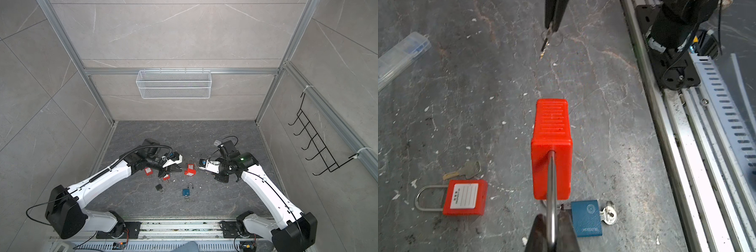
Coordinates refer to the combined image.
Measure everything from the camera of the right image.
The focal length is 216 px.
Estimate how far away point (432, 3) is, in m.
0.485
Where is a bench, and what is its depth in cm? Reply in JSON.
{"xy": [378, 141], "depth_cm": 32.5}
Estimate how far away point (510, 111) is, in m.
0.349
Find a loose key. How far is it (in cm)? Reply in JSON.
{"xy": [463, 171], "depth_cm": 30.1}
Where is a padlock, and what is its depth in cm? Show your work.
Pixel: (550, 144)
Endpoints: (531, 149), (572, 149)
Apparent size = 572 - 531 = 41 px
True size ≈ 2.0 cm
Depth = focal length · true size / apparent size = 216 · 2.0 / 41 = 10.5 cm
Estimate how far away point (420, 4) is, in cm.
48.5
